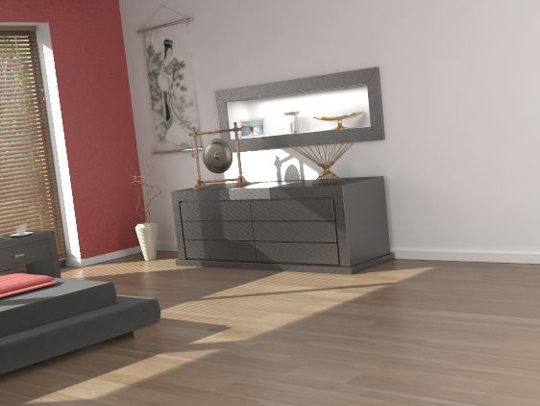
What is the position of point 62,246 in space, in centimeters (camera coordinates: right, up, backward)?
(-184, -39, -746)

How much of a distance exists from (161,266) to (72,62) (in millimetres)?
1978

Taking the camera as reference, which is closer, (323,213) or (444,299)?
(444,299)

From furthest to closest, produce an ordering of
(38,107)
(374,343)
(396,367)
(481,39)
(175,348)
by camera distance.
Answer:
(38,107), (481,39), (175,348), (374,343), (396,367)

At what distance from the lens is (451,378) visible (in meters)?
3.42

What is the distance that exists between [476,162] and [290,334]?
2.07 m

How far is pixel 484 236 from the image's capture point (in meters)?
5.74

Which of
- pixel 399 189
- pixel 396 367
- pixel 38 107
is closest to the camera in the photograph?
pixel 396 367

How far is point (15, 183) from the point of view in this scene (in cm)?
710

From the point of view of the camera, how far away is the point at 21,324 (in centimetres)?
419

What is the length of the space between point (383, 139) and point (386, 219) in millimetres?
568

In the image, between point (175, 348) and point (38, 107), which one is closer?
point (175, 348)

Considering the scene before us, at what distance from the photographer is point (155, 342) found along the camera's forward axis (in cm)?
447

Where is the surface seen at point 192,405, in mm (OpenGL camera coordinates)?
(-310, -813, -3380)

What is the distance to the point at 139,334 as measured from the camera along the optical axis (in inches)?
182

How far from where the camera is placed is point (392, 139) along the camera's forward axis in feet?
20.0

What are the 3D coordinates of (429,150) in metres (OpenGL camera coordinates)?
(1.09, 0.35, -5.92)

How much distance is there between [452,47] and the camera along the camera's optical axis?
18.7 feet

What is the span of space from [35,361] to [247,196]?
101 inches

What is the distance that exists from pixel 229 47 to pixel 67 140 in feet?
5.32

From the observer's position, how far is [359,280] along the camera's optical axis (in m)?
5.56

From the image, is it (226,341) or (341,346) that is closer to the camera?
(341,346)

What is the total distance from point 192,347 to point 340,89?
2.99 meters
